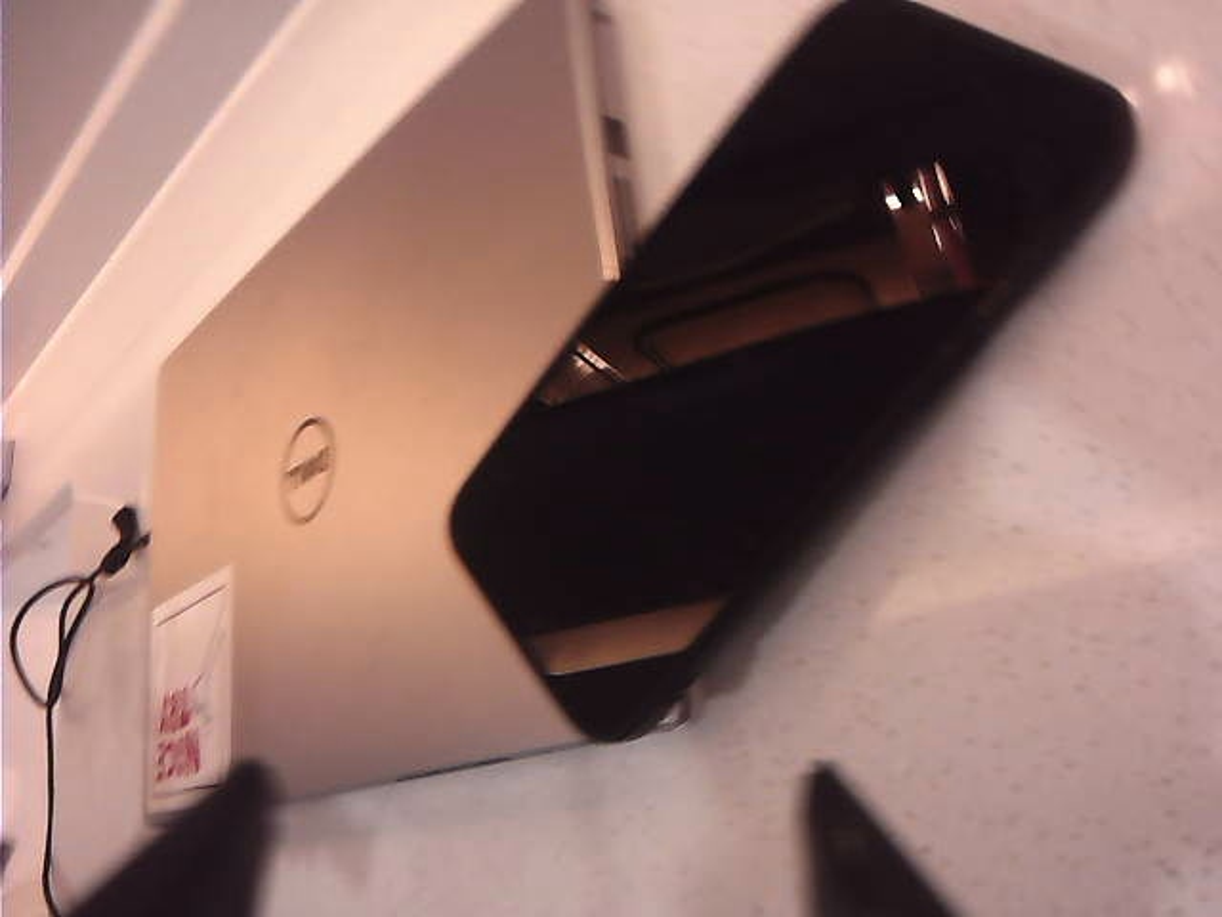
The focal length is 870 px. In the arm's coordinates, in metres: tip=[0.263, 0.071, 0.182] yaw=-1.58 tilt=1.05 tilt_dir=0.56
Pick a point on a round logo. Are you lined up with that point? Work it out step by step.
Round logo: pixel (308, 472)
Going straight down, the gripper lands at: (944, 760)
Error right in the picture: about -0.223 m
Error up in the picture: about 0.087 m
Picture right, in the arm's axes = (cos(yaw), sin(yaw)) = (cos(-1.58), sin(-1.58)) = (-0.009, -1.000)
Picture up, in the arm's axes = (-sin(yaw), cos(yaw)) = (1.000, -0.009)
Move = error right * picture right + error up * picture up = -0.223 * (-0.009, -1.000) + 0.087 * (1.000, -0.009) = (0.089, 0.222) m
Target = tip + move = (0.263, 0.071) + (0.089, 0.222) = (0.352, 0.293) m
Distance to move = sqrt(0.089^2 + 0.222^2) = 0.239 m
Lined up (within 0.02 m)? 0.239 >= 0.02, so no
